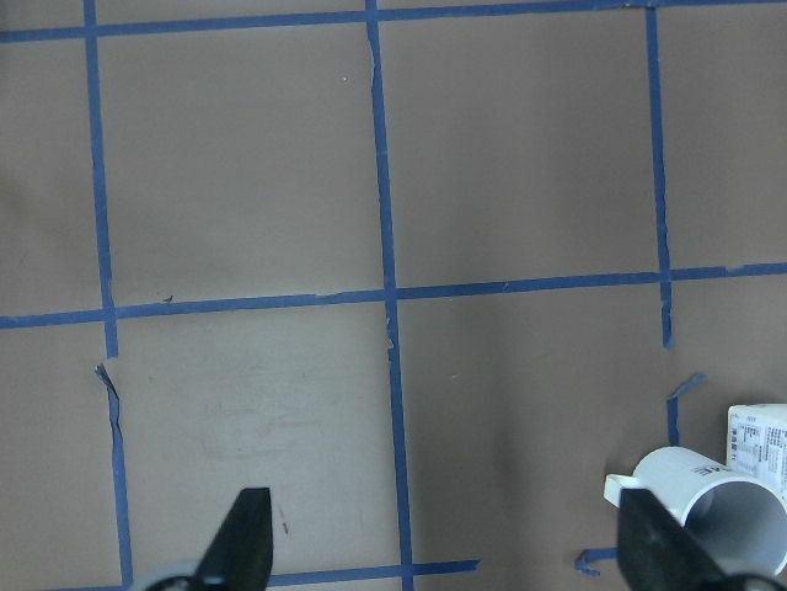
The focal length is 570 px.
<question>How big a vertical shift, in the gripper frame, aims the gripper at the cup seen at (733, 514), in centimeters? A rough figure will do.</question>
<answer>down by 15</answer>
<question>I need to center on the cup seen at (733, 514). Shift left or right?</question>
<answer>right</answer>
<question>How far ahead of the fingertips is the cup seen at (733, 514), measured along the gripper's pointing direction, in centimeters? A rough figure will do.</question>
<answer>29</answer>
